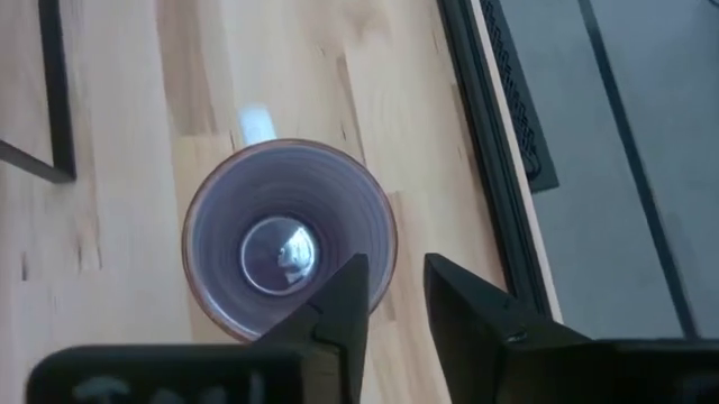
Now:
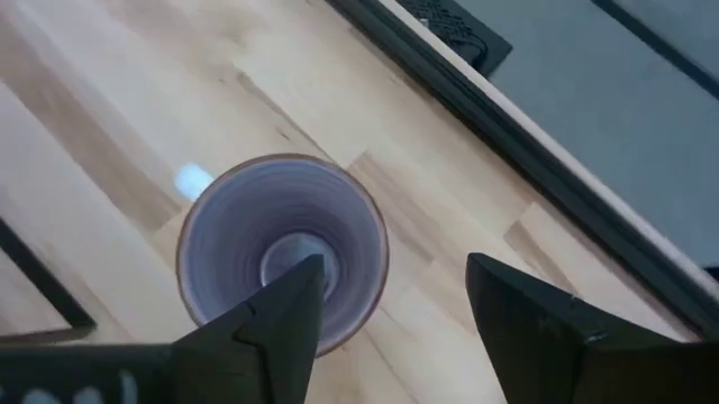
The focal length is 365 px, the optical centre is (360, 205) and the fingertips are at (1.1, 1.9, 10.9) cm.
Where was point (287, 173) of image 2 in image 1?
[335, 171]
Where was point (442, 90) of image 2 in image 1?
[493, 182]
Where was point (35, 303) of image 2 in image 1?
[36, 122]
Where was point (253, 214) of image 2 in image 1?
[282, 184]
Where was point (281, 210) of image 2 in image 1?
[305, 195]
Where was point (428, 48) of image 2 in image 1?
[504, 140]
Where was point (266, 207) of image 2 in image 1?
[297, 185]
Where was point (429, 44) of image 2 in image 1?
[507, 138]
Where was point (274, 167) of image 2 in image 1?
[331, 161]
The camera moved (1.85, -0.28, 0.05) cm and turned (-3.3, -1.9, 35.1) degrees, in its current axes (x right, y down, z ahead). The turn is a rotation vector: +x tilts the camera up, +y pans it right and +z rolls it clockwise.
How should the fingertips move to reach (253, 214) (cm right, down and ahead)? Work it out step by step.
Same point in image 1: (282, 184)
Lens distortion: small
Without the rotation = (282, 184) rotated by (3.3, 1.9, -35.1) degrees = (290, 209)
Disparity in x = 290 - 253 = 37 px
Pixels from centre = 290 - 360 = -70 px
Depth = (focal length * move right - pixels from centre * move ahead) / disparity = (365 * 1.85 - (-70) * 0.05) / 37 = (675.25 - (-3.5)) / 37 = 678.75 / 37 = 18.3 cm
Right of the camera = (x - centre x) * depth / focal length = (253 - 360) * 18.3 / 365 = -5.4 cm
Down from the camera = (y - centre y) * depth / focal length = (214 - 205) * 18.3 / 365 = 0.5 cm
Offset = (right, down, depth) - fingertips = (-5.4, 0.5, 18.3) - (1.1, 1.9, 10.9) = (-6.5, -1.4, 7.4) cm
Would the fingertips close on that exact spot? no
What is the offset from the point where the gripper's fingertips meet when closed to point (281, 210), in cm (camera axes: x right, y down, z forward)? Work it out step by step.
Same point in image 1: (305, 195)
Lens distortion: small
Without the rotation = (305, 195) rotated by (3.3, 1.9, -35.1) degrees = (315, 205)
Disparity in x = 315 - 281 = 34 px
Pixels from centre = 315 - 360 = -45 px
Depth = (focal length * move right - pixels from centre * move ahead) / disparity = (365 * 1.85 - (-45) * 0.05) / 34 = (675.25 - (-2.25)) / 34 = 677.5 / 34 = 19.9 cm
Right of the camera = (x - centre x) * depth / focal length = (281 - 360) * 19.9 / 365 = -4.3 cm
Down from the camera = (y - centre y) * depth / focal length = (210 - 205) * 19.9 / 365 = 0.3 cm
Offset = (right, down, depth) - fingertips = (-4.3, 0.3, 19.9) - (1.1, 1.9, 10.9) = (-5.4, -1.6, 9.0) cm
Would the fingertips close on that exact spot? no
